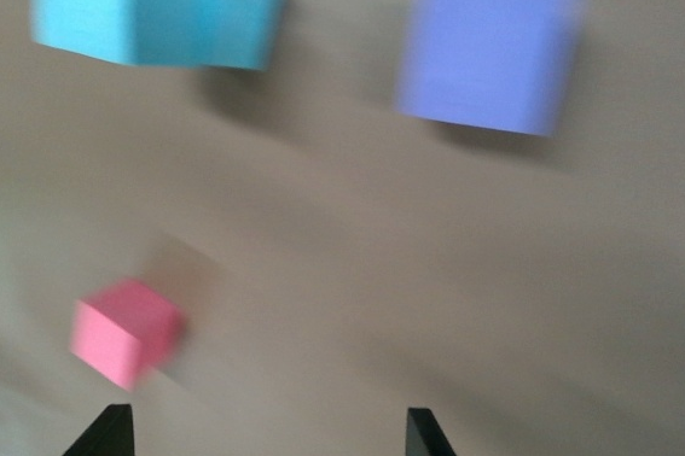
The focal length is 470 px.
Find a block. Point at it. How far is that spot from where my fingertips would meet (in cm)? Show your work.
Where the fingertips would meet: at (274, 418), depth ~ 16.4 cm
Block: at (488, 53), depth ~ 21.0 cm
Forward = object depth - fingertip depth = 21.0 - 16.4 = 4.6 cm
Right of the fingertips ~ 9.4 cm
Down from the fingertips ~ -14.8 cm
Distance = sqrt(forward**2 + right**2 + down**2) = sqrt(4.6**2 + 9.4**2 + (-14.8)**2) = 18.1 cm
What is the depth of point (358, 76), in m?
0.30
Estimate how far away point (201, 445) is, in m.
0.47
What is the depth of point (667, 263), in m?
0.26
